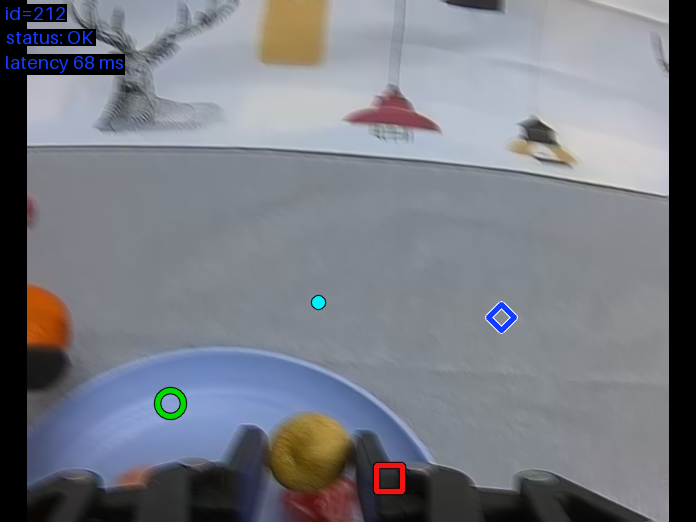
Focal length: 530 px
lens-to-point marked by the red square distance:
103 mm.
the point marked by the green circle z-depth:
249 mm.
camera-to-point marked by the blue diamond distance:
316 mm.
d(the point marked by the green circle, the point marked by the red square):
176 mm.
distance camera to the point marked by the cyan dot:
318 mm.
